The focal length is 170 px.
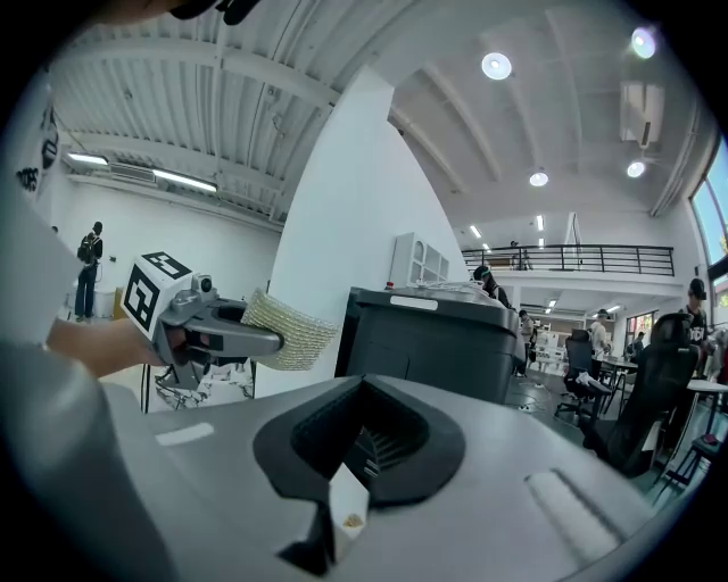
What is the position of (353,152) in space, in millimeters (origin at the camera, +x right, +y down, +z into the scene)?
(-43, -543, 569)

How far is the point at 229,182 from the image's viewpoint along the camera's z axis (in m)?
2.086

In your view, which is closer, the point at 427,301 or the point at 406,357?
the point at 427,301

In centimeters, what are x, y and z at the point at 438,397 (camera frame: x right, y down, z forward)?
(3.7, 5.3, 7.4)

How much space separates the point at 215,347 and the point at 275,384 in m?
0.488

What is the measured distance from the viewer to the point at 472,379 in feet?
1.138

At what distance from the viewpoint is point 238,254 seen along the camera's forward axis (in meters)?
2.934

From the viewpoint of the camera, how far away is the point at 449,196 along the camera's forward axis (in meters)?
5.146

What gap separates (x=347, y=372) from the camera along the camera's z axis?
583 millimetres

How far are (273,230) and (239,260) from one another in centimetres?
93.5

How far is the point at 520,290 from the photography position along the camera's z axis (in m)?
3.733

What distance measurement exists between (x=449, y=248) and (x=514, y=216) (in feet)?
11.626

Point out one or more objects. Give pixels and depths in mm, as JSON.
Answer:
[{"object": "scrubber", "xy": [289, 331], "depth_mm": 175}]

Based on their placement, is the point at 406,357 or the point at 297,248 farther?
the point at 297,248

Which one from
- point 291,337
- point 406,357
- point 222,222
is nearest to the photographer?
point 291,337

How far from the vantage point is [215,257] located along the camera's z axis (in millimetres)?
2679

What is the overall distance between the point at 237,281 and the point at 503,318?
3854 mm

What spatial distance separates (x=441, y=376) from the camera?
0.385 meters
